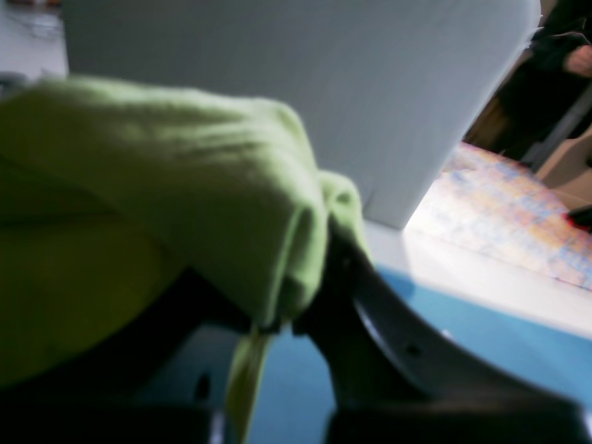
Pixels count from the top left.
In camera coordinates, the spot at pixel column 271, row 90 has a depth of 21.5 in.
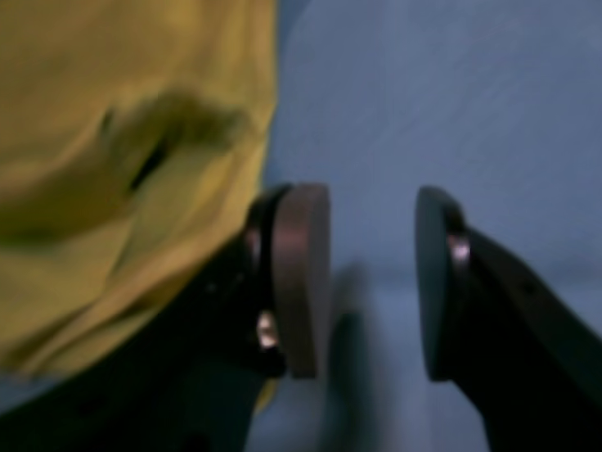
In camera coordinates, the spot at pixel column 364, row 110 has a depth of 6.5 in.
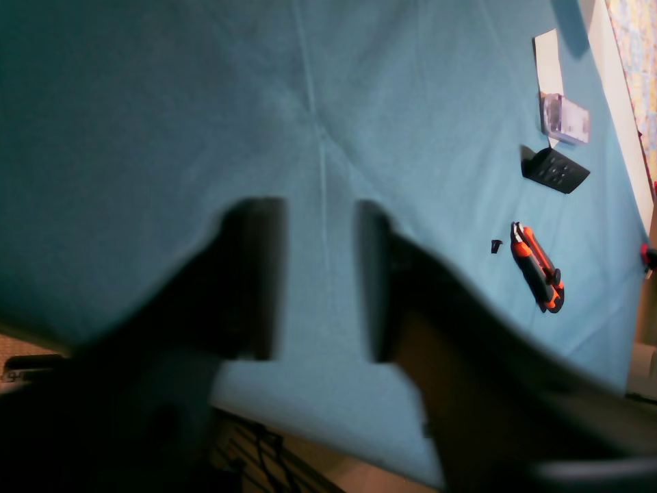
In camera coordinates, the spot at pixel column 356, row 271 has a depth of 10.5 in.
